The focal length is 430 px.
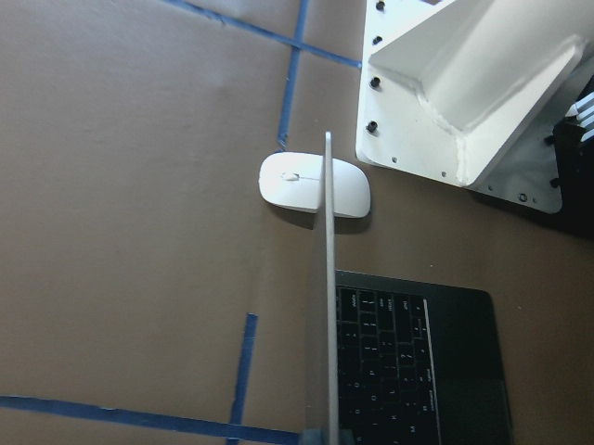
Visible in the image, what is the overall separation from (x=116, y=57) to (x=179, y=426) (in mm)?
334

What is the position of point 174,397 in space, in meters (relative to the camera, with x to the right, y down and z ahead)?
(-0.093, 0.131, 0.328)

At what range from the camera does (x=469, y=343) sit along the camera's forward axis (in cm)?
40.4

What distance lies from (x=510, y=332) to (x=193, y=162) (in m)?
0.35

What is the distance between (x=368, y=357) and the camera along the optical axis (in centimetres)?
36.7

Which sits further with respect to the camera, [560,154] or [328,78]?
[560,154]

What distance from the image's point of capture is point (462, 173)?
1.540 feet

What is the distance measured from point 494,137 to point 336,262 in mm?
206

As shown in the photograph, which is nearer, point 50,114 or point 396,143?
point 50,114

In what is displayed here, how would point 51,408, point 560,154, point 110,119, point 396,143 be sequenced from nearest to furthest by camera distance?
point 51,408 < point 110,119 < point 396,143 < point 560,154

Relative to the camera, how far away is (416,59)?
46.4 centimetres

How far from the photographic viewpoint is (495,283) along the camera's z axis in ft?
1.47

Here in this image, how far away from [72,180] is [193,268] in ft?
0.41

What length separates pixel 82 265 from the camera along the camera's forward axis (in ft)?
1.11

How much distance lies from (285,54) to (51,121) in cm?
24.3

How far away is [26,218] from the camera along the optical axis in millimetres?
339

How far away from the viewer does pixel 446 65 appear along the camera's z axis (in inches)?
17.69

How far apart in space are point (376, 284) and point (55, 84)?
1.115 ft

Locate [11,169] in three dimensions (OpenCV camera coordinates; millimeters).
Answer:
(-232, -45, 349)

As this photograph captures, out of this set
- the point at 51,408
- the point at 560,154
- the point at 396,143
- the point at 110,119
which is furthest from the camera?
the point at 560,154

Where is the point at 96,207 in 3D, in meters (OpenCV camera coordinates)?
(-0.167, -0.015, 0.358)

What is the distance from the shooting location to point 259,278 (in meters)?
0.38

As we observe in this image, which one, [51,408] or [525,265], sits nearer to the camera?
[51,408]
